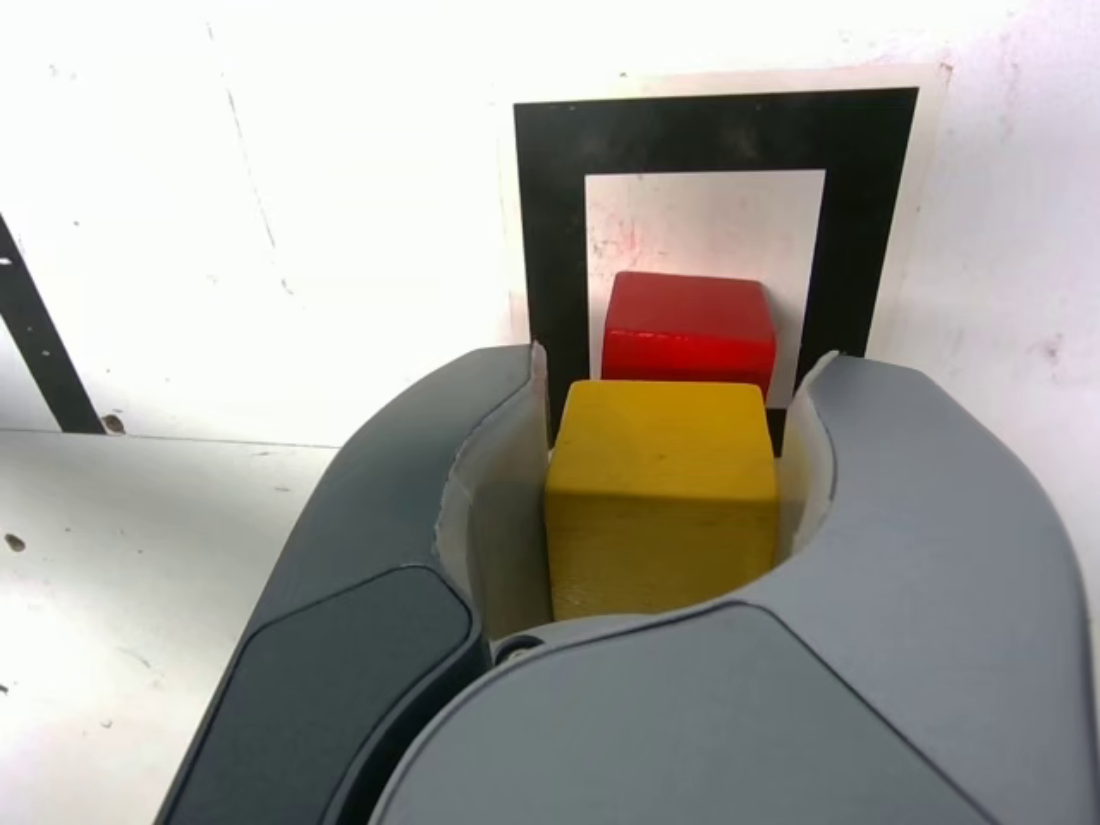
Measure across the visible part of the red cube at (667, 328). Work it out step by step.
True size ≈ 4.0 cm
Endpoints: (605, 321), (777, 341)
Size in the image = √((777 − 605)² + (341 − 321)²) = 173 px
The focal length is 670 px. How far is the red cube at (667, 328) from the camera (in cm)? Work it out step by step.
Distance = focal length × true size / size in the image = 670 × 4.0 / 173 = 15.5 cm
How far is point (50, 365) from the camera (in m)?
0.242
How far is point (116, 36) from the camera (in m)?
0.179
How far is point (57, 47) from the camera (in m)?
0.183
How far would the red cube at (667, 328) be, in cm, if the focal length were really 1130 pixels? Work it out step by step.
Distance = focal length × true size / size in the image = 1130 × 4.0 / 173 = 26.1 cm
